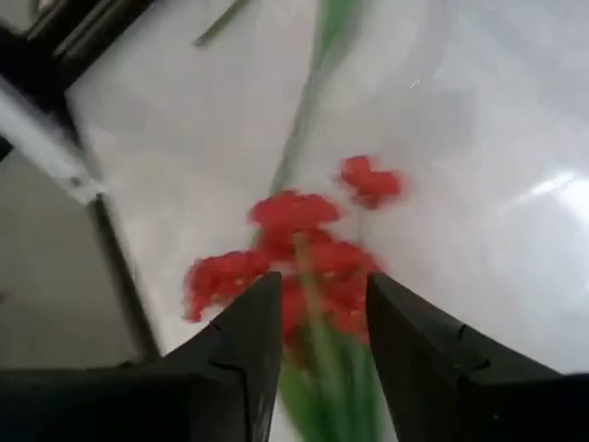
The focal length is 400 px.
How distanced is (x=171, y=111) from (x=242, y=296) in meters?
0.228

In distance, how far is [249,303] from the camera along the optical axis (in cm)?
8.2

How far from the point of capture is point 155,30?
0.301 meters

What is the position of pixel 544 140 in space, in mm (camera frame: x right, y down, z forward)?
(114, -37, 182)

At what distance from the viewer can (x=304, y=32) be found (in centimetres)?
24.5

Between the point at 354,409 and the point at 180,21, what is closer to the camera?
the point at 354,409

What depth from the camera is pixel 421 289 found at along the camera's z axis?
193 mm

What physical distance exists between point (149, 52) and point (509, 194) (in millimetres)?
267

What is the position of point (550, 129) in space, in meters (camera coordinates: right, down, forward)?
(0.117, -0.042, 0.182)

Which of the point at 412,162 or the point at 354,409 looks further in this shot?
the point at 412,162

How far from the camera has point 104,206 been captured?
29.3 centimetres

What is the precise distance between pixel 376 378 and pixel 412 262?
0.058 meters

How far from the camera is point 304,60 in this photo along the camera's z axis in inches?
9.51

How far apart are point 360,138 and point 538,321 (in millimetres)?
122

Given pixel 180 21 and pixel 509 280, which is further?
pixel 180 21

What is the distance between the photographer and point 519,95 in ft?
0.622

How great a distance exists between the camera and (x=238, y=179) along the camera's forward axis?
24.7 centimetres

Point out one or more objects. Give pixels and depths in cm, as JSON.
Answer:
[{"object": "blossoms", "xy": [301, 251], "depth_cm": 19.1}, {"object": "green stems", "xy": [322, 365], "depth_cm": 18.4}]
